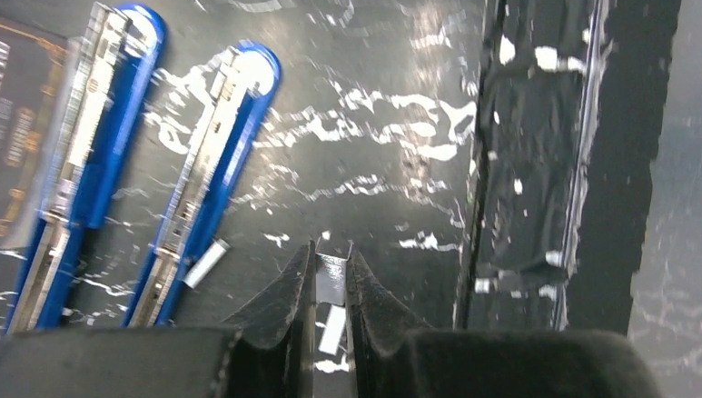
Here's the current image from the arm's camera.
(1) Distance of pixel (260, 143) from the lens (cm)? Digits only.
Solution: 26.9
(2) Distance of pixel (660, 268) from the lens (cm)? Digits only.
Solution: 28.8
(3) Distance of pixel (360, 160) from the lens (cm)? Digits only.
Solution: 27.3
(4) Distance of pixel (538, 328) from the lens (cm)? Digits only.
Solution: 29.2
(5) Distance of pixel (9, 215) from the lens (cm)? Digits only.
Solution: 24.7
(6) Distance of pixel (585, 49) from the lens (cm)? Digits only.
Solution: 27.3
